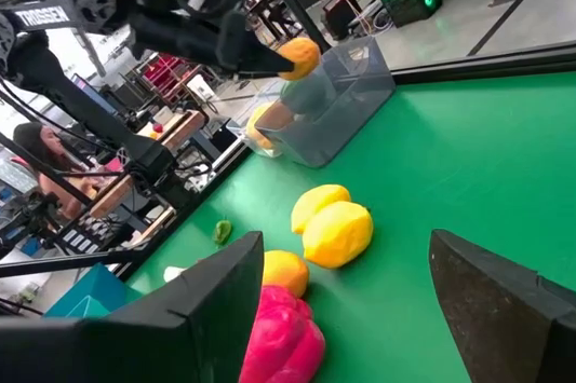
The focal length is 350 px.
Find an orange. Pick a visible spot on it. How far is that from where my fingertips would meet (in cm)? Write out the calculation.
Where the fingertips would meet: at (347, 247), depth ≈ 10.9 cm
Orange: at (298, 50), depth ≈ 51.9 cm
Forward = object depth − fingertip depth = 51.9 − 10.9 = 41.0 cm
Right of the fingertips ≈ -3.1 cm
Down from the fingertips ≈ -22.2 cm
Distance = √(forward² + right² + down²) = √(41.0² + (-3.1)² + (-22.2)²) = 46.7 cm
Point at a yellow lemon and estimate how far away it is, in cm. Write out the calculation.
Pixel: (337, 236)
Opposite edges: (304, 255), (368, 213)
Size in the image = √((368 − 304)² + (255 − 213)²) = 77 px
Real size ≈ 7.1 cm
Distance = focal length × real size / size in the image = 350 × 7.1 / 77 = 32.3 cm
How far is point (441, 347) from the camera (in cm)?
22.1
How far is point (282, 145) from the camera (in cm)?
49.8
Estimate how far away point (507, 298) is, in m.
0.069
